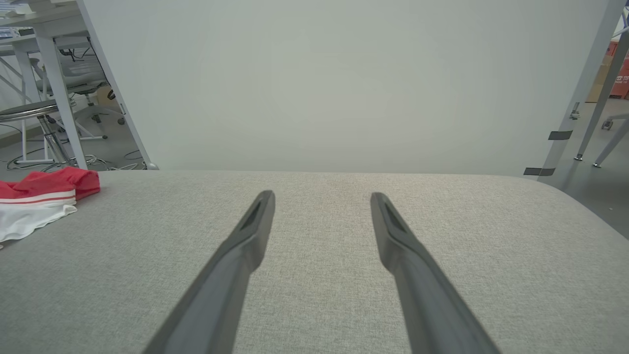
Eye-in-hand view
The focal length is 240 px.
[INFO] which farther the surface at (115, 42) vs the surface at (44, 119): surface at (44, 119)
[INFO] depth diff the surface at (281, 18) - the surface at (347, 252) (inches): 10.1
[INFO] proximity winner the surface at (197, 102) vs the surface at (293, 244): surface at (293, 244)
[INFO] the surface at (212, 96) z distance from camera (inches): 26.3
